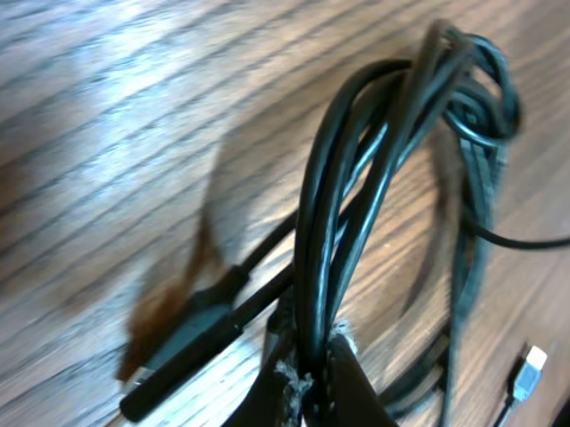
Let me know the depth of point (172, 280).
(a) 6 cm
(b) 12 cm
(b) 12 cm
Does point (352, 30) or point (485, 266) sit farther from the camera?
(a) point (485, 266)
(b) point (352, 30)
(a) point (485, 266)
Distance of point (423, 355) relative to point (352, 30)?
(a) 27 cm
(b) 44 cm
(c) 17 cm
(c) 17 cm
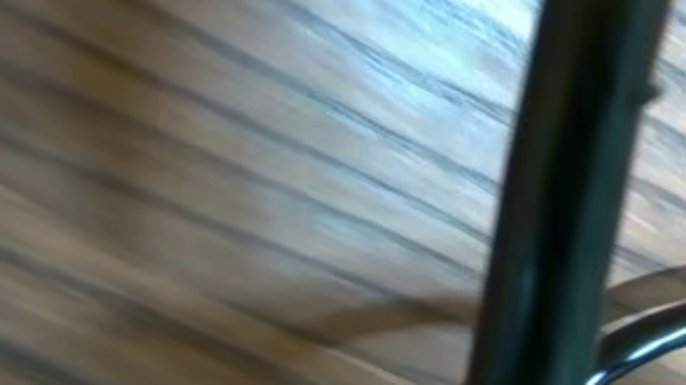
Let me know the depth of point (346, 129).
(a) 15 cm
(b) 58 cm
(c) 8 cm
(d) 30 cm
(c) 8 cm
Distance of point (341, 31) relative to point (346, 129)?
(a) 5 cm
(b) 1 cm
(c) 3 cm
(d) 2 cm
(b) 1 cm
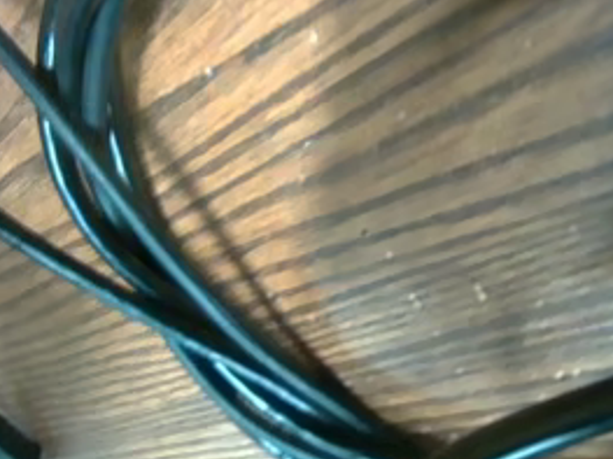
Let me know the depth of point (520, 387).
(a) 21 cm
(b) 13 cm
(b) 13 cm
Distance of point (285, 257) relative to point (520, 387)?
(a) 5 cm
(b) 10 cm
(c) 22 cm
(a) 5 cm
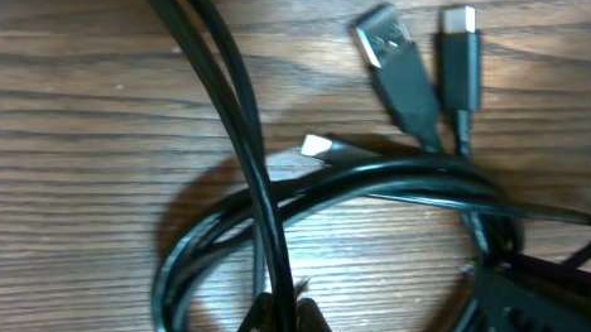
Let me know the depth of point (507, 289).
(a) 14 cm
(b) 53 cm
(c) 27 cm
(a) 14 cm
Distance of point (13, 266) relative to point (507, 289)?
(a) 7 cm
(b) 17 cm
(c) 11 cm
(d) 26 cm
(b) 17 cm
